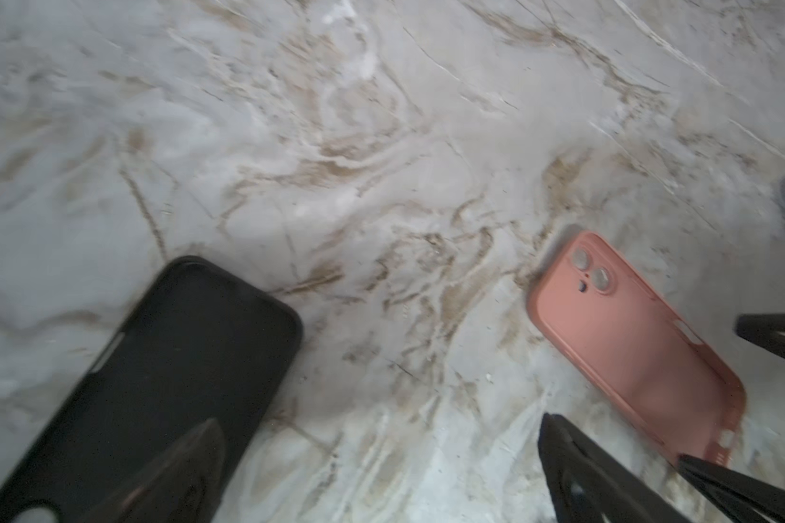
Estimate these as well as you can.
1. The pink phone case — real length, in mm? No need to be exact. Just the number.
160
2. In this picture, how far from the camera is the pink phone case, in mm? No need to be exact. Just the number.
210
